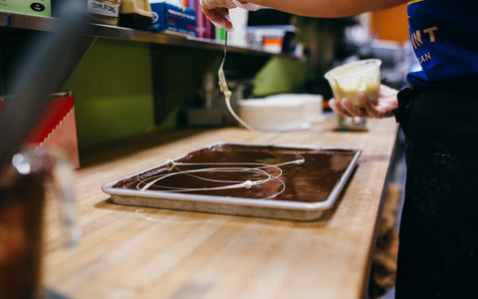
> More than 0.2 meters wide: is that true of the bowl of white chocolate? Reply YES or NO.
NO
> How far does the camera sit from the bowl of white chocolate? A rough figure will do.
1.3 meters
